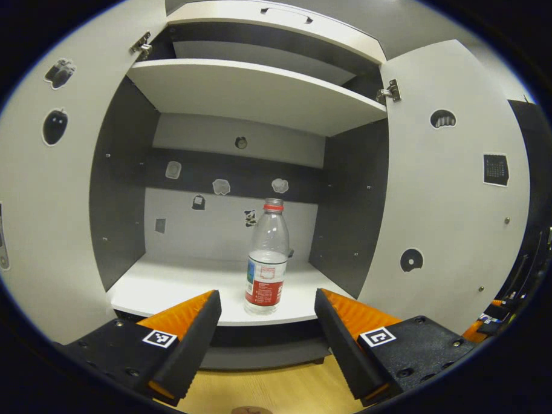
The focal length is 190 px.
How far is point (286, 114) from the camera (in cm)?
42.1
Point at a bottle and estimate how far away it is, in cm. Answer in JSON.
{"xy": [268, 255], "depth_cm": 26.8}
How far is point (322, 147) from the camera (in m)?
0.555
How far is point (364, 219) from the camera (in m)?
0.362
